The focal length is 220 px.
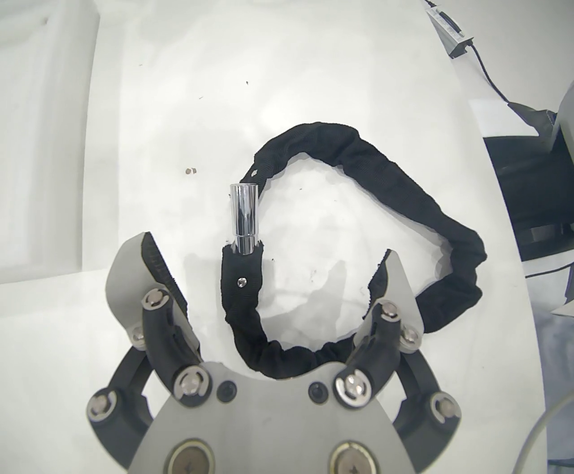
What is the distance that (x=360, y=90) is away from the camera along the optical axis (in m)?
0.205

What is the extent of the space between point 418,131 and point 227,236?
0.205 m

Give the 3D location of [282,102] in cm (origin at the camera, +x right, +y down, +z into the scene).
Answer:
(0.8, -13.1, 19.9)

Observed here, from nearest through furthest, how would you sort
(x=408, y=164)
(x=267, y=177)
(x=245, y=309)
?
1. (x=245, y=309)
2. (x=267, y=177)
3. (x=408, y=164)

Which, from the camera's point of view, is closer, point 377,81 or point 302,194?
point 302,194

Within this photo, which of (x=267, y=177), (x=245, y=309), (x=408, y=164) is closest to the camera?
(x=245, y=309)

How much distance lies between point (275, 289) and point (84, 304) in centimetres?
15.2

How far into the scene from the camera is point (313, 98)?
0.661ft

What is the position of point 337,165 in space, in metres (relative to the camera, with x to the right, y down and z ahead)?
(0.056, -0.067, 0.189)

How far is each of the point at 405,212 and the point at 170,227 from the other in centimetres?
19.3

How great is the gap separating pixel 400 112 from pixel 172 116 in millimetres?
218

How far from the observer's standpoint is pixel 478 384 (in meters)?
0.159

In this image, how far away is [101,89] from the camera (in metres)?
0.197

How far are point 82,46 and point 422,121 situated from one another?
0.356 metres

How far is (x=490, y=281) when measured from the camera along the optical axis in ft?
0.573

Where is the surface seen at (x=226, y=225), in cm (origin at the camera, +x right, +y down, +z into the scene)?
(-4.0, -1.3, 17.7)

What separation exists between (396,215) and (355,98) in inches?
4.77

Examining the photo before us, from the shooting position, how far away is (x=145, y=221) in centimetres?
17.6

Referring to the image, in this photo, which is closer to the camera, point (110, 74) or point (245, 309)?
point (245, 309)

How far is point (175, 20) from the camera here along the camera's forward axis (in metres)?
0.214

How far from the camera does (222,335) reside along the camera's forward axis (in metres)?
0.162

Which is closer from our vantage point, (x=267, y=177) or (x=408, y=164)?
(x=267, y=177)

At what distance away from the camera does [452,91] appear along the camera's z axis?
8.21 inches
